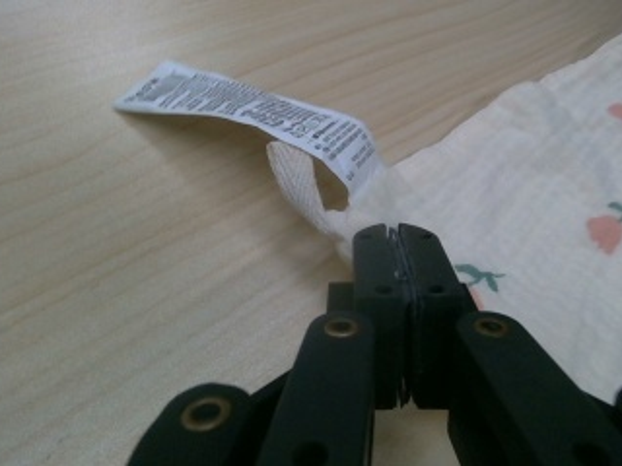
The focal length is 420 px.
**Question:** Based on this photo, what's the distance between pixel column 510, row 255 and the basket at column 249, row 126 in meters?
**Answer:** I can't spot any basket.

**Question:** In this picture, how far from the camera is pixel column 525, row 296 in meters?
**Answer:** From where the picture was taken, pixel column 525, row 296 is about 0.113 m away.

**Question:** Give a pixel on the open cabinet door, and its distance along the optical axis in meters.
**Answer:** I can't spot any open cabinet door.

